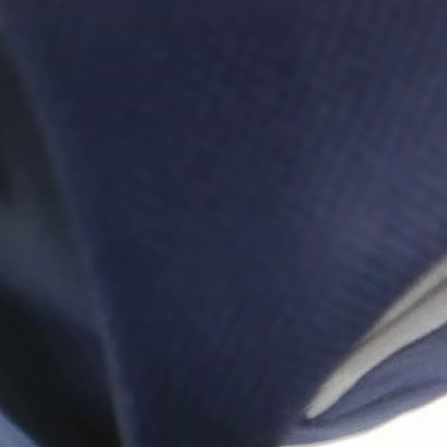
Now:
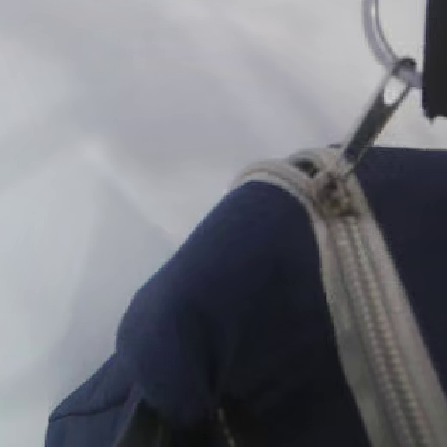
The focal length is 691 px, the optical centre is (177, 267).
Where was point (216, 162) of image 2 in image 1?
out of view
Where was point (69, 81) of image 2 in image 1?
out of view
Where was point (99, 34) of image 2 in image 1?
out of view
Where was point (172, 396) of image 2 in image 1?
moved
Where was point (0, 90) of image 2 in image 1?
out of view
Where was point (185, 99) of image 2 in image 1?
out of view
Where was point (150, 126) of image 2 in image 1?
out of view
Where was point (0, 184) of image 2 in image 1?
out of view
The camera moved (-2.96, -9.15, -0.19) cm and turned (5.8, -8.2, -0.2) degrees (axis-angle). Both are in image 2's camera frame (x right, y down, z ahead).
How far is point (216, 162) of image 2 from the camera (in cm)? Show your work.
Match in image 1: out of view, so can't triangulate
Estimated depth: about 33.3 cm
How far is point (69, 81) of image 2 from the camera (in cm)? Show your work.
Match in image 1: out of view, so can't triangulate
Estimated depth: about 34.1 cm
